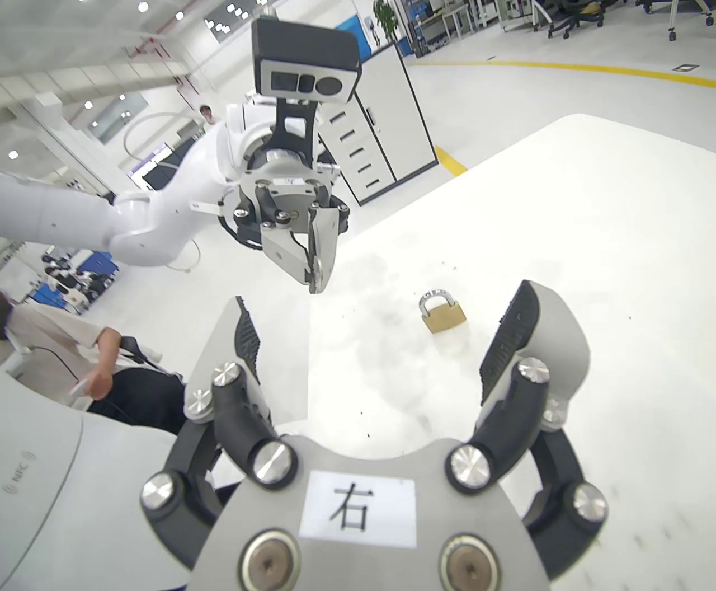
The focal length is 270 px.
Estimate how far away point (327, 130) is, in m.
1.793
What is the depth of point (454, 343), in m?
0.301
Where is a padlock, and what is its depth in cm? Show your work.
Location: (442, 314)
Opposite edges: (422, 319), (457, 301)
Apparent size = sqrt((457 - 422)**2 + (319 - 301)**2) = 39 px
Physical size ~ 4.3 cm
Distance from the camera = focal length * physical size / apparent size = 270 * 4.3 / 39 = 29.8 cm
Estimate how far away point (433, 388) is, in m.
0.280
